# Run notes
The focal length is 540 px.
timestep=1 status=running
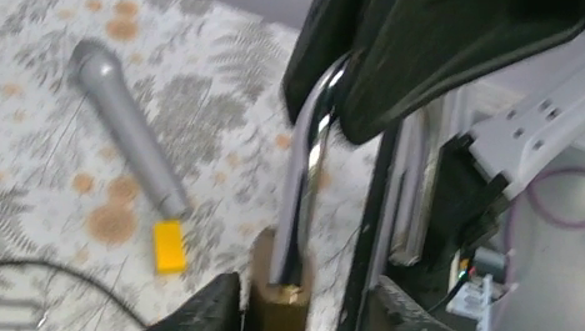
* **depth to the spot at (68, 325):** 45.0cm
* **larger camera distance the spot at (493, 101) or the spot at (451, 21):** The spot at (493, 101)
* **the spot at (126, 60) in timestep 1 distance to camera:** 65.7cm
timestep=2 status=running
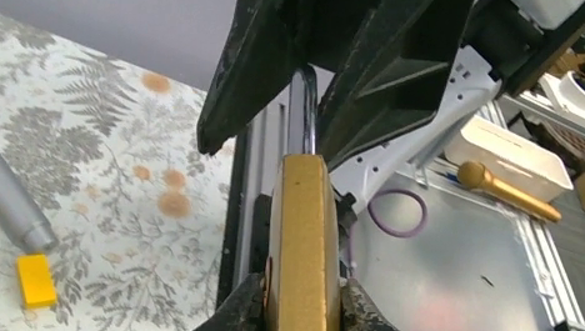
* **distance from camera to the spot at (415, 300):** 70.0cm
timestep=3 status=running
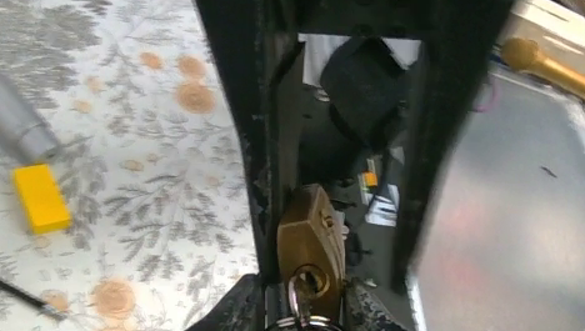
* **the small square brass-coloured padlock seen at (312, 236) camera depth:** 12.3cm
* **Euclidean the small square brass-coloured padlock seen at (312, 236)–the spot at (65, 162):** 35.2cm
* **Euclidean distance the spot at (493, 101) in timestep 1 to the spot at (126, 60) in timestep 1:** 48.8cm
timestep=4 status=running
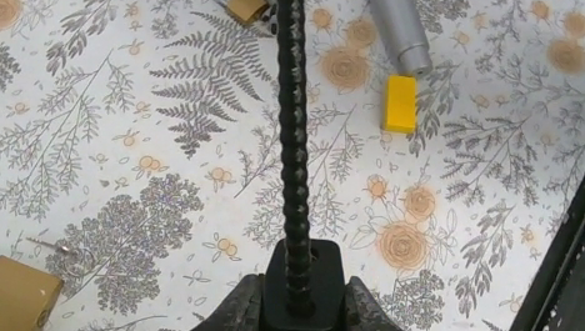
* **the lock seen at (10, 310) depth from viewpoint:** 38.3cm
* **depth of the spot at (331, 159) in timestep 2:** 18.2cm
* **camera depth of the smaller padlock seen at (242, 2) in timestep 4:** 50.6cm
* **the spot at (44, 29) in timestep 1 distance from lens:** 65.9cm
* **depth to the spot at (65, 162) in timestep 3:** 42.4cm
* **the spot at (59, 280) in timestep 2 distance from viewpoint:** 51.0cm
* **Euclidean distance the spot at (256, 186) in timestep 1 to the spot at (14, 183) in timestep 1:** 23.7cm
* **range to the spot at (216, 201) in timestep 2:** 67.0cm
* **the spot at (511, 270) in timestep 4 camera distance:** 43.6cm
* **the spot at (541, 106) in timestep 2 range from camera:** 134.7cm
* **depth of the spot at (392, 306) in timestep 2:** 67.5cm
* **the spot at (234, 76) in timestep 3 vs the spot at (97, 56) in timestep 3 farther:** The spot at (97, 56) in timestep 3
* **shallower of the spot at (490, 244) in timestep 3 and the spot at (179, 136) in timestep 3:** The spot at (179, 136) in timestep 3
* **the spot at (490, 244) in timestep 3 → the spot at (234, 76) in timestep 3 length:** 52.6cm
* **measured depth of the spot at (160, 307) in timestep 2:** 53.6cm
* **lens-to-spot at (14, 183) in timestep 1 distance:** 52.5cm
